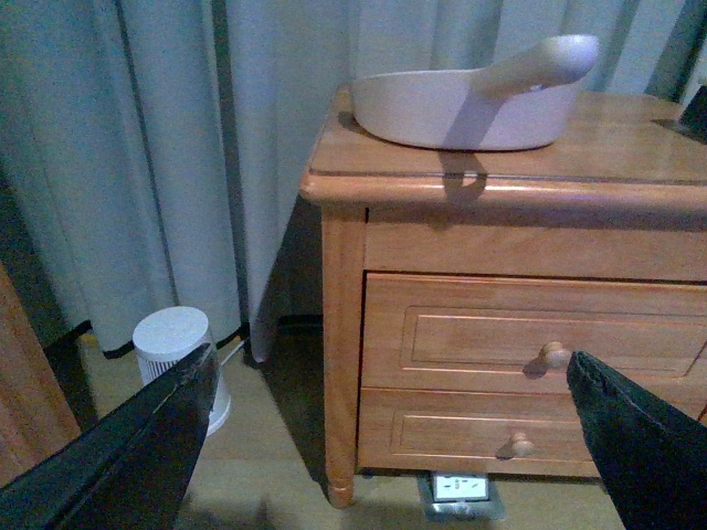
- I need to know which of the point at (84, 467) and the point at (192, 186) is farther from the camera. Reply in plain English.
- Comparing how far the point at (84, 467) and the point at (192, 186) are from the camera, the farther is the point at (192, 186).
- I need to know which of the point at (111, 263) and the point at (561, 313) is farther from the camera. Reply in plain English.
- Comparing how far the point at (111, 263) and the point at (561, 313) are from the camera, the farther is the point at (111, 263).
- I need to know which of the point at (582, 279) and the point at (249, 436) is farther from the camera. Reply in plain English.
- Comparing how far the point at (582, 279) and the point at (249, 436) are from the camera, the farther is the point at (249, 436).
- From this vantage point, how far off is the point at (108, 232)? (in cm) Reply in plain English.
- The point at (108, 232) appears at a camera distance of 69.1 cm.
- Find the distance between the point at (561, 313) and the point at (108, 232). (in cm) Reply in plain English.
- A straight line from the point at (561, 313) to the point at (108, 232) would be 65.3 cm long.
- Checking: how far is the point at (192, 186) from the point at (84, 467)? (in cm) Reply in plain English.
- In the real scene, the point at (192, 186) and the point at (84, 467) are separated by 67.2 cm, point to point.
